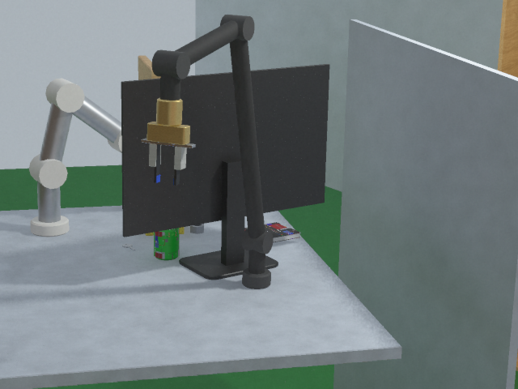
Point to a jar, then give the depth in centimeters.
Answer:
[167, 244], 286.5 centimeters

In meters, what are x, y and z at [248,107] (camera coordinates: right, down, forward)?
(-0.023, -0.198, 2.515)

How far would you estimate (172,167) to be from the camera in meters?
2.691

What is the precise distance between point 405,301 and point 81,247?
2.937 ft

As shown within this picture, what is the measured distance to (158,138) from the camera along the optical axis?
7.399 ft

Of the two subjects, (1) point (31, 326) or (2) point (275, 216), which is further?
(2) point (275, 216)

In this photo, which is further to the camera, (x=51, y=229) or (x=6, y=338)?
(x=51, y=229)

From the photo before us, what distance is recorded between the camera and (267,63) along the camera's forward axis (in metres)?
7.631

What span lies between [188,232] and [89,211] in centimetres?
36.3

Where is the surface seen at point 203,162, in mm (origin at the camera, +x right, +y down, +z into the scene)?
(-138, -79, 2739)

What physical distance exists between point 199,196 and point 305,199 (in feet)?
1.106

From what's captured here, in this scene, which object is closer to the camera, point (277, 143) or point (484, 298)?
point (484, 298)

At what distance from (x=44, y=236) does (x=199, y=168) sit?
574mm

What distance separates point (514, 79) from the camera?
2.348 metres

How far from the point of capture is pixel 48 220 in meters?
3.060

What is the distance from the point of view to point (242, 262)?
2.848m

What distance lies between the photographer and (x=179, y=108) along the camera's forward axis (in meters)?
2.236

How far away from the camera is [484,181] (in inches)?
98.91
